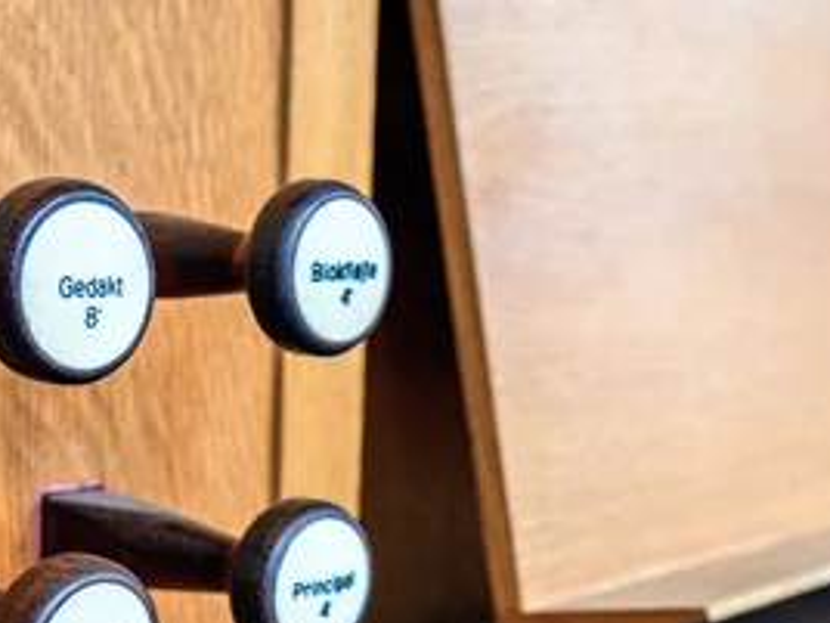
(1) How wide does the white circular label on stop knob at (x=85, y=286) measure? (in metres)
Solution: 0.031
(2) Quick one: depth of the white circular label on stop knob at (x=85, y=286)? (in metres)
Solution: 0.512
